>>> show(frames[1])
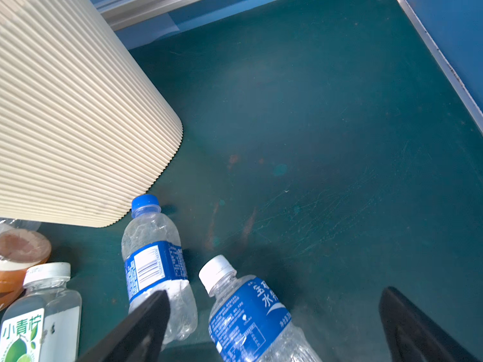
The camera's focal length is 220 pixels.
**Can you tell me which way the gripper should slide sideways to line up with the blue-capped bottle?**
Left

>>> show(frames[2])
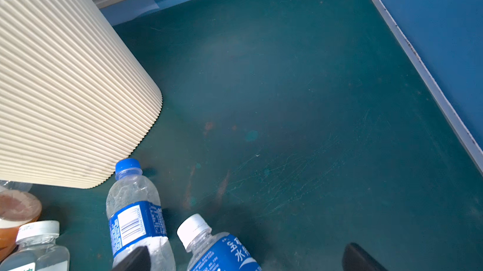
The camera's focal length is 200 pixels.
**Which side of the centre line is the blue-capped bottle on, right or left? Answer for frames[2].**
Left

